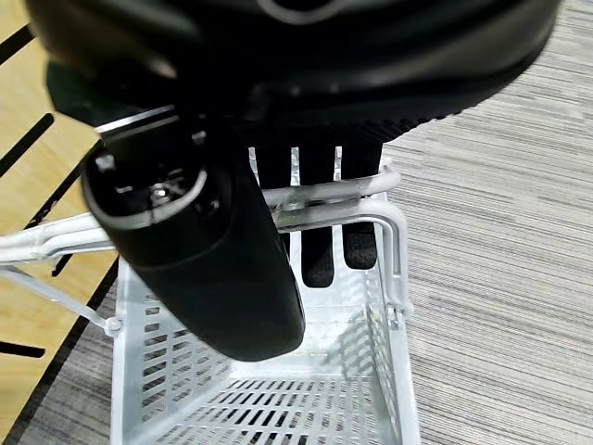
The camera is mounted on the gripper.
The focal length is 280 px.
<question>Is it the surface at column 11, row 37 or the surface at column 585, row 271 that's farther from the camera?</question>
<answer>the surface at column 585, row 271</answer>
<question>What margin of depth does the surface at column 481, row 217 have over the surface at column 466, row 385? (in centimetres)</question>
<answer>roughly 19.5 cm</answer>
<question>What is the distance between the camera and the surface at column 433, row 144? (in centimetres)</question>
<answer>roughly 88.5 cm</answer>
<question>Which has the larger depth value, the surface at column 462, row 401 or the surface at column 460, row 292?</question>
<answer>the surface at column 460, row 292</answer>
<question>I want to know how far the surface at column 460, row 292 is from the surface at column 466, row 385. (in centimetres)</question>
<answer>roughly 19.0 cm</answer>
<question>Between the surface at column 481, row 217 and the surface at column 433, row 144, what's the distance? (in centimetres)</question>
<answer>roughly 28.6 cm</answer>
